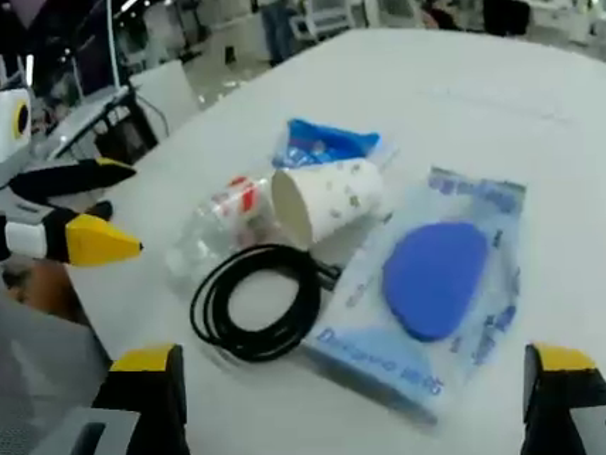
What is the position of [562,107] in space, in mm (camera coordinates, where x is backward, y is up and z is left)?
(-332, 206, -428)

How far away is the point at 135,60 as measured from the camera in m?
3.638

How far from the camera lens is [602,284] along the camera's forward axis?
15.2 cm

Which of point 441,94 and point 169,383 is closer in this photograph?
point 169,383

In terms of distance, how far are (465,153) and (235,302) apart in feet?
0.979

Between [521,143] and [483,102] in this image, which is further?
[483,102]

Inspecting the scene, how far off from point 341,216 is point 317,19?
9.279ft

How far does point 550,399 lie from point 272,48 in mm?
3878

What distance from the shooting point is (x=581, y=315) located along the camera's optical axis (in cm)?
14.7

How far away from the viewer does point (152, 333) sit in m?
0.253

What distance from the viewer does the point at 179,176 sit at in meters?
0.450

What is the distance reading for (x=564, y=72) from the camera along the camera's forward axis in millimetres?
426

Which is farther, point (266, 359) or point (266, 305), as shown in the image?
point (266, 305)

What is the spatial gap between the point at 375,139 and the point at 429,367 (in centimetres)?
23.8

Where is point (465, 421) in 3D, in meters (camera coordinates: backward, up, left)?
(-0.138, -0.124, -0.095)

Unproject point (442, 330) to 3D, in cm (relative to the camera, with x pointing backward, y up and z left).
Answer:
(-17.7, -7.1, -9.1)

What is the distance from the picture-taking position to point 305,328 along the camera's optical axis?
206 millimetres

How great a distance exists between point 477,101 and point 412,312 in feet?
1.267

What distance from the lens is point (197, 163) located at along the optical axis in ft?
1.510

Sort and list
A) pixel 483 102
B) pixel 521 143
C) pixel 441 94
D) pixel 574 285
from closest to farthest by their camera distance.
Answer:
pixel 574 285 < pixel 521 143 < pixel 483 102 < pixel 441 94

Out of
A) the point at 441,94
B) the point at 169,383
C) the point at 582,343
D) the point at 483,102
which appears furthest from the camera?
the point at 441,94

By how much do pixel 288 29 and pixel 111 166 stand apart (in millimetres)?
3470

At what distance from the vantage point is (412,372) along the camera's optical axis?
6.26 inches
